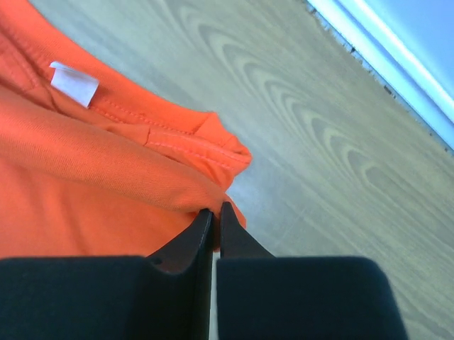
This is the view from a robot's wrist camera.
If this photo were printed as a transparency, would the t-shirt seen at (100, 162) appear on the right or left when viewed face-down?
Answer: right
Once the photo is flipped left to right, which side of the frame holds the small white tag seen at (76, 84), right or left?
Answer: right
